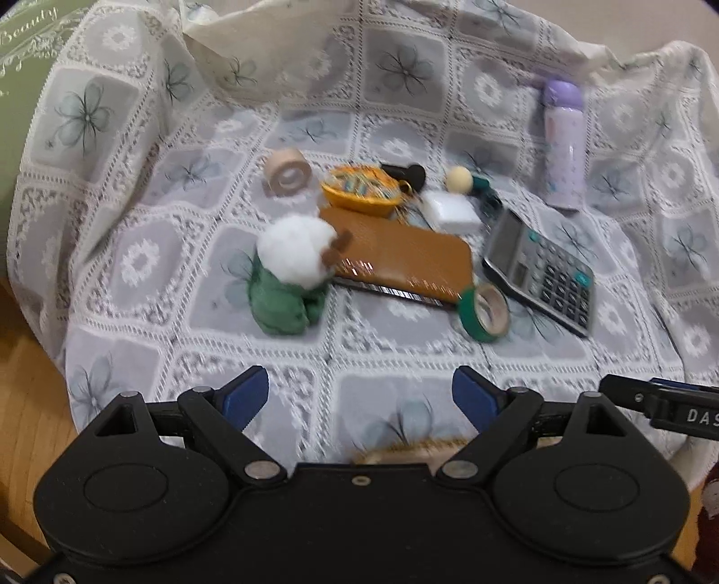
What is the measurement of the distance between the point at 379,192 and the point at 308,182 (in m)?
0.092

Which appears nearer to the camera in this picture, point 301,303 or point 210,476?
point 210,476

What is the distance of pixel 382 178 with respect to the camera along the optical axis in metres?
0.313

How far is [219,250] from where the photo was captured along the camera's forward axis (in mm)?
278

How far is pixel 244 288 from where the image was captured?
26.1 centimetres

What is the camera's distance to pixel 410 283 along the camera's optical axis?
10.81 inches

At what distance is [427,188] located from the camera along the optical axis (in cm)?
39.8

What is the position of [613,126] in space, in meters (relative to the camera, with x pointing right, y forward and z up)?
(0.382, 0.357, 0.255)

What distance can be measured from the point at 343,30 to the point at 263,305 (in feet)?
1.191

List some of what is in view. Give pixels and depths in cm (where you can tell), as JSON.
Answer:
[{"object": "brown flat case", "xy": [405, 261], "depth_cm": 28.6}, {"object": "lace tablecloth", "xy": [135, 342]}, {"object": "beige tape roll", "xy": [288, 173], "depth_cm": 33.1}, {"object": "green tape roll", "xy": [484, 312]}, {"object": "white box", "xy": [452, 209], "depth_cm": 34.0}, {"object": "small plush toy", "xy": [292, 274], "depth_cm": 21.1}]

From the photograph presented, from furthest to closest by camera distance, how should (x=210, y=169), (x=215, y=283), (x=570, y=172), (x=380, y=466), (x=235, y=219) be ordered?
1. (x=570, y=172)
2. (x=210, y=169)
3. (x=235, y=219)
4. (x=215, y=283)
5. (x=380, y=466)

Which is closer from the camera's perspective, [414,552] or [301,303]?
[414,552]

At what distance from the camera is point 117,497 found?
4.0cm

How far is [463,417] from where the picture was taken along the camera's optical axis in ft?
0.730

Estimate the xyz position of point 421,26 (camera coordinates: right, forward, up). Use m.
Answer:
(0.074, 0.319, 0.336)

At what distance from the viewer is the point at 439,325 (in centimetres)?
26.9

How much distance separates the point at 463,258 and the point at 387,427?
0.558 ft

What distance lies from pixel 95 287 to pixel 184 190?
0.464 ft
